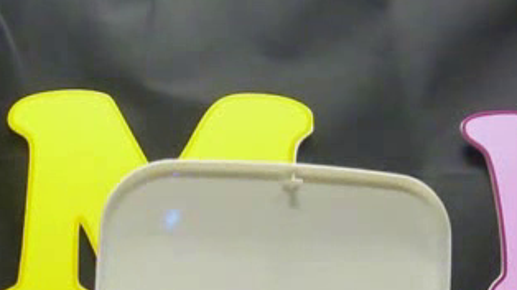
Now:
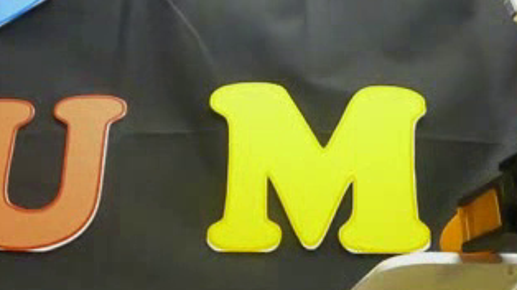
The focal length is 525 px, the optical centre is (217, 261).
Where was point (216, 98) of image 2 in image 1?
[18, 111]
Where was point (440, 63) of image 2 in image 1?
[337, 64]
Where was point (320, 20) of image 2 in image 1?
[174, 8]
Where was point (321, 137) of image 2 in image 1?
[159, 164]
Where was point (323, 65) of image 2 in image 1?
[171, 65]
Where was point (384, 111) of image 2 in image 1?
[252, 127]
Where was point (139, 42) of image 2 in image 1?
out of view
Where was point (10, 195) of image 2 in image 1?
out of view
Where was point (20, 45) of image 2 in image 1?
out of view
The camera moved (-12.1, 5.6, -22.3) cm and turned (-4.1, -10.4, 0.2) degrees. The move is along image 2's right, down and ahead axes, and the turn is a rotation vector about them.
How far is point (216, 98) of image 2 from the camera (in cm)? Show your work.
Match in image 1: (18, 111)
Lens distortion: too large to triangulate
Estimated depth ≈ 77.3 cm
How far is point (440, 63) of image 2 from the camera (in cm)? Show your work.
Match in image 1: (337, 64)
Lens distortion: too large to triangulate
Estimated depth ≈ 76.0 cm
